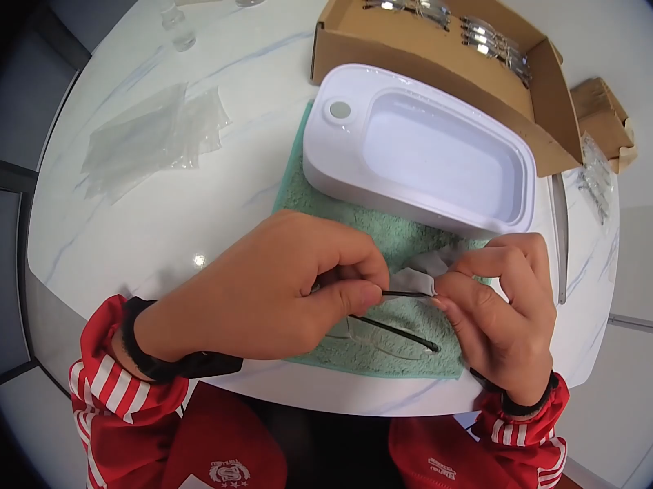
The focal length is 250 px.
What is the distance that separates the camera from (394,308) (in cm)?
23.2

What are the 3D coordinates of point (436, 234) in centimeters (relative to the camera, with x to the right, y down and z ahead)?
(10.9, -1.1, 23.3)

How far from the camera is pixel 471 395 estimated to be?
24.0cm

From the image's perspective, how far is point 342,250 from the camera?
13.7cm

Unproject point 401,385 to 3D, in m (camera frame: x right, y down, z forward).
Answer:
(0.079, 0.154, 0.232)

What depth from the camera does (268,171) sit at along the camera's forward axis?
8.78 inches

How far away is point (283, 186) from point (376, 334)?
165 millimetres

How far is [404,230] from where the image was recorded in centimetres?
23.1

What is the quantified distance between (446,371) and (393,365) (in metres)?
0.070

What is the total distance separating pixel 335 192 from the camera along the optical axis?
0.214 metres

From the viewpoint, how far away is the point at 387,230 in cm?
23.0

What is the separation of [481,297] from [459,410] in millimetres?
231

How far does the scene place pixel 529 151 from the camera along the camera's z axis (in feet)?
0.553

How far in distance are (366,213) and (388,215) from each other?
21 millimetres

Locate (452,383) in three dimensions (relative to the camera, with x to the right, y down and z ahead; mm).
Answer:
(146, 167, 238)

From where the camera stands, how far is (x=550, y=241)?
257 mm

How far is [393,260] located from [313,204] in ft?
0.297

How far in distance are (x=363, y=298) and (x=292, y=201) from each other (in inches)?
4.53
